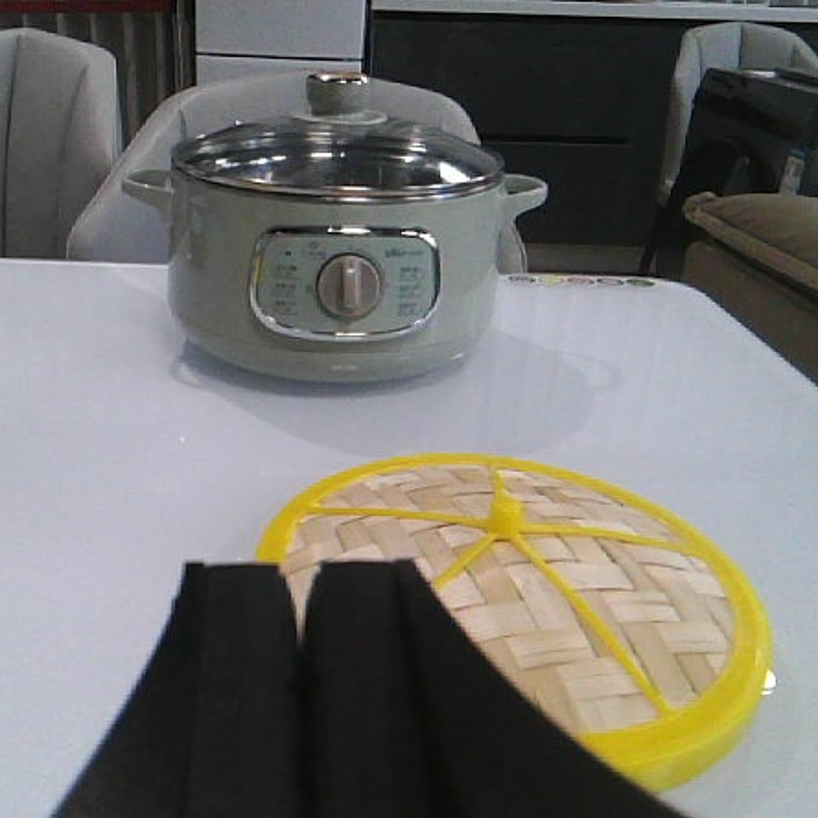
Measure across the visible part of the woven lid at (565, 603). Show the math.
Real size ~ 21.5 cm
Edge pixels: (319, 483), (757, 698)
Size in pixels = sqrt((757 - 319)**2 + (698 - 483)**2) = 488 px
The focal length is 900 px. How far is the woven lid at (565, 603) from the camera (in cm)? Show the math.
Distance from the camera = focal length * real size / size in pixels = 900 * 21.5 / 488 = 39.7 cm
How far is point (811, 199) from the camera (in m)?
1.479
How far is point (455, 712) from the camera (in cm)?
8.0
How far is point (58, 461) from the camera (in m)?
0.528
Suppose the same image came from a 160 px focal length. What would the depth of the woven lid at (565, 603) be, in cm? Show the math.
Distance from the camera = focal length * real size / size in pixels = 160 * 21.5 / 488 = 7.0 cm
